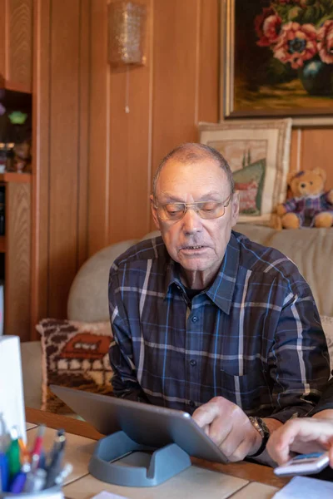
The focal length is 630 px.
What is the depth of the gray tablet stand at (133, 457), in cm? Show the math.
Opposite edges: (96, 444), (190, 466)
Real size parallel to the image plane ≈ 14.8 cm
Size in the image = sqrt((190 - 96)^2 + (466 - 444)^2) = 97 px
Distance = focal length * real size / size in the image = 630 * 14.8 / 97 = 96.1 cm
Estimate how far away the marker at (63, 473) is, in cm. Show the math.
Opposite edges: (71, 464), (57, 484)
Real size parallel to the image plane ≈ 2.8 cm
Size in the image = sqrt((71 - 57)^2 + (484 - 464)^2) = 24 px
Distance = focal length * real size / size in the image = 630 * 2.8 / 24 = 73.5 cm
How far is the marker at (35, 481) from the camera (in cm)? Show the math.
Opposite edges: (35, 469), (35, 493)
Real size parallel to the image plane ≈ 2.5 cm
Size in the image = 493 - 469 = 24 px
Distance = focal length * real size / size in the image = 630 * 2.5 / 24 = 65.6 cm
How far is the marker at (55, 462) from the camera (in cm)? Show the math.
Opposite edges: (59, 429), (51, 487)
Real size parallel to the image plane ≈ 6.3 cm
Size in the image = sqrt((59 - 51)^2 + (487 - 429)^2) = 59 px
Distance = focal length * real size / size in the image = 630 * 6.3 / 59 = 67.3 cm
